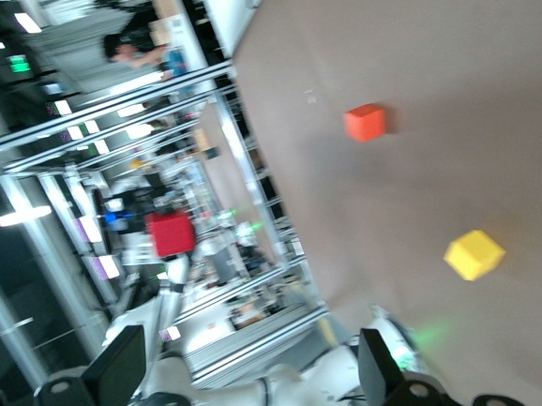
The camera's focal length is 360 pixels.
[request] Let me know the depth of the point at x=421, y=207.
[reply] 0.674 meters
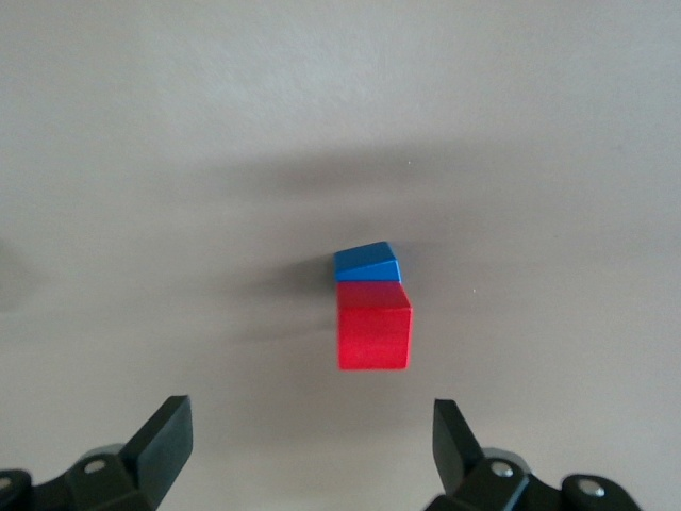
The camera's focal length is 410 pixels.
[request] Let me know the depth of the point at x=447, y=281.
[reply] 0.376 meters
